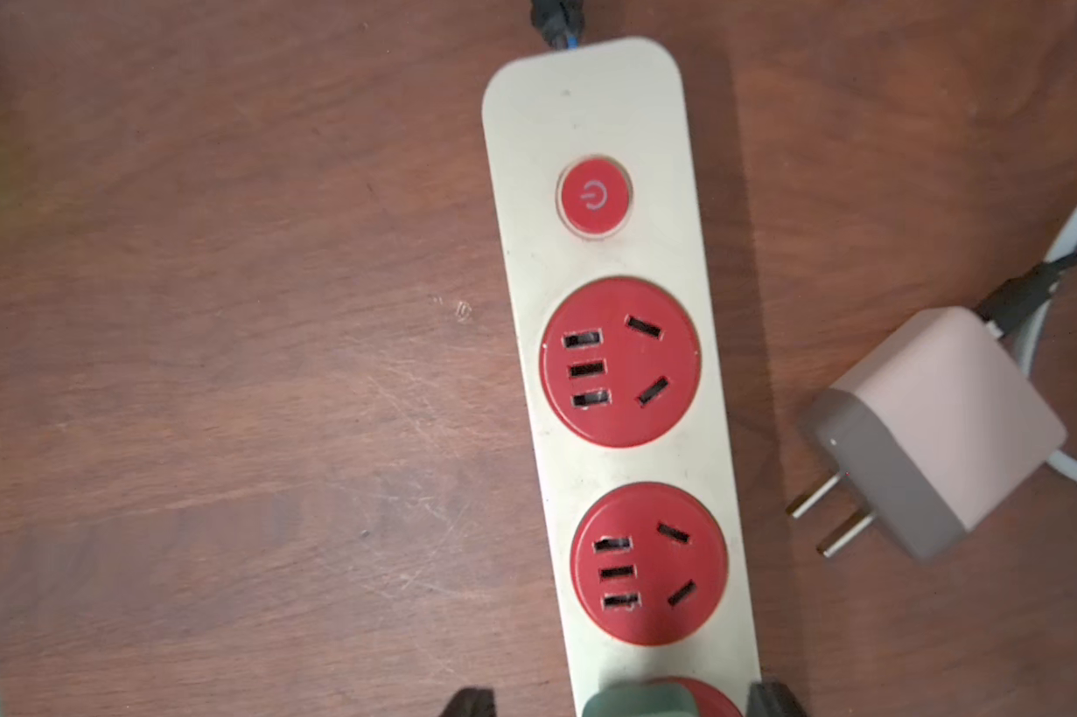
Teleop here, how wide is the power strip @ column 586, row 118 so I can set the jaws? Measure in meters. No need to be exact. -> I'd say 0.04 m.
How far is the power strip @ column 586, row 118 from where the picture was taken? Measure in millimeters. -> Roughly 125 mm.
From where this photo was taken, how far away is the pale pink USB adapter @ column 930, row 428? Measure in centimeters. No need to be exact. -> The camera is 13 cm from the pale pink USB adapter @ column 930, row 428.
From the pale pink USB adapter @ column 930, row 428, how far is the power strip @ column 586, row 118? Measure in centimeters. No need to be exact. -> Roughly 10 cm in a straight line.
